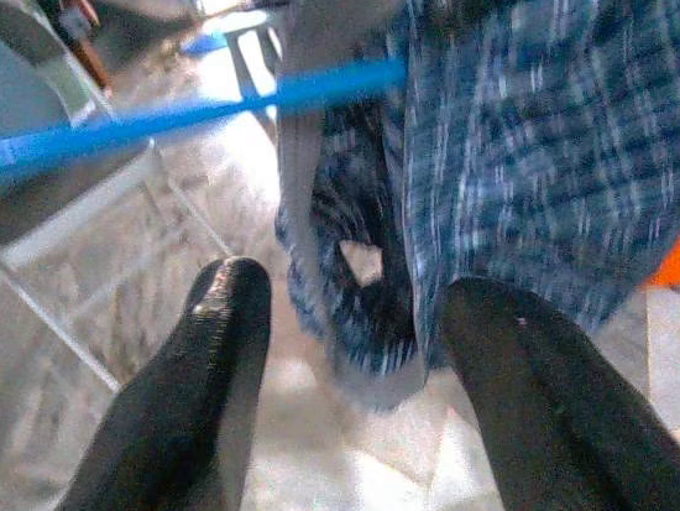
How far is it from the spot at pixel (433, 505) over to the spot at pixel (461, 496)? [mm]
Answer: 46 millimetres
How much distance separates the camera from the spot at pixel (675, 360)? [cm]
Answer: 83.6 centimetres
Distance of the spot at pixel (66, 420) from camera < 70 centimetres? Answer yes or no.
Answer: No
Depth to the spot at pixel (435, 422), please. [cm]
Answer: 87.2 centimetres
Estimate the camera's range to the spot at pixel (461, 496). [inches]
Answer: 30.7 inches
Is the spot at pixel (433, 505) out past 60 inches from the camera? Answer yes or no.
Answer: No
